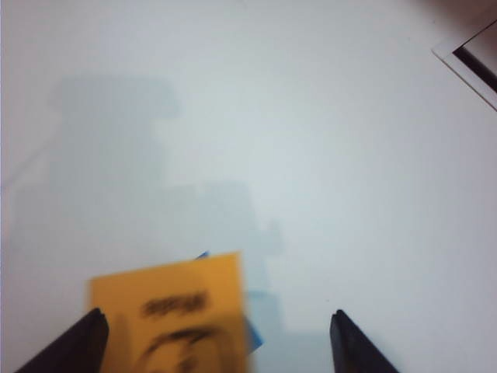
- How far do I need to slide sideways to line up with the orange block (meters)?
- left 0.017 m
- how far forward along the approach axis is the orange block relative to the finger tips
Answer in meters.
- 0.014 m
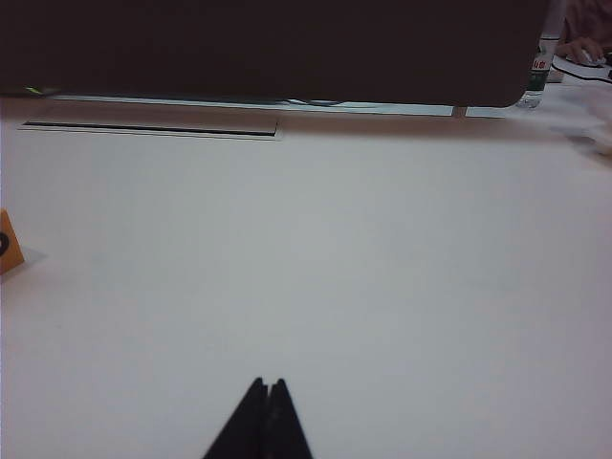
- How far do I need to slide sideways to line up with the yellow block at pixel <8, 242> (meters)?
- left 0.238 m
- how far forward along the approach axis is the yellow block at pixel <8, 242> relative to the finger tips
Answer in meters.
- 0.224 m
